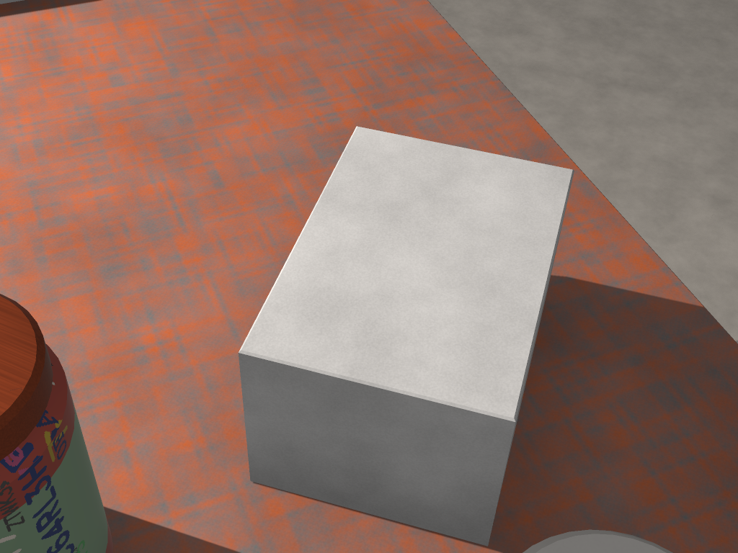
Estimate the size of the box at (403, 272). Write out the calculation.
Actual size ≈ 15.6 cm
Edge pixels: (349, 508), (434, 142)
Size in the image = √((434 − 349)² + (508 − 142)²) = 376 px
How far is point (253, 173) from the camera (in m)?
0.526
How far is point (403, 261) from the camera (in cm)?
36.6
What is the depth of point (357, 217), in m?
0.383
